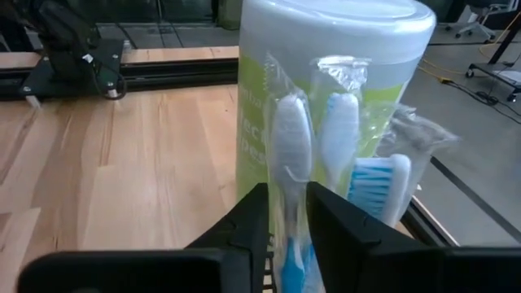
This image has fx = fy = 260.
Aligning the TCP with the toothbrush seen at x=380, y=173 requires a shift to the right.
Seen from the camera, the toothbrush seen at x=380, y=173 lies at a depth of 11.3 cm.
